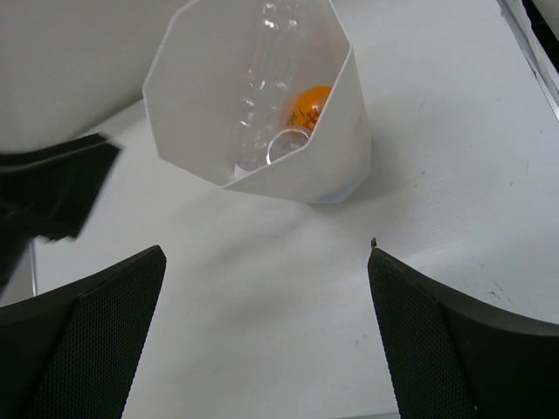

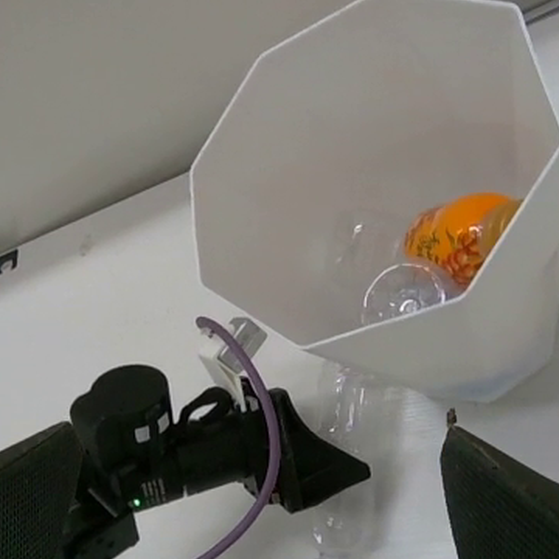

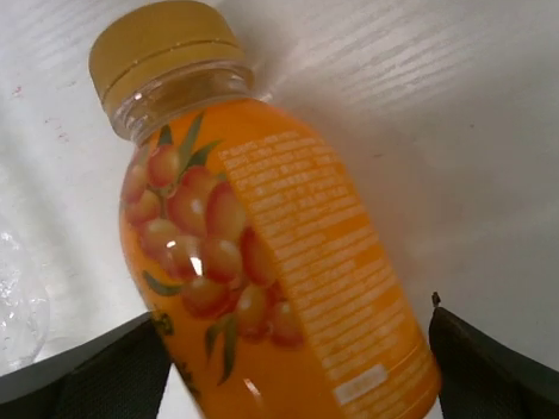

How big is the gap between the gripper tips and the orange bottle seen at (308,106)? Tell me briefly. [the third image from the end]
roughly 10.5 in
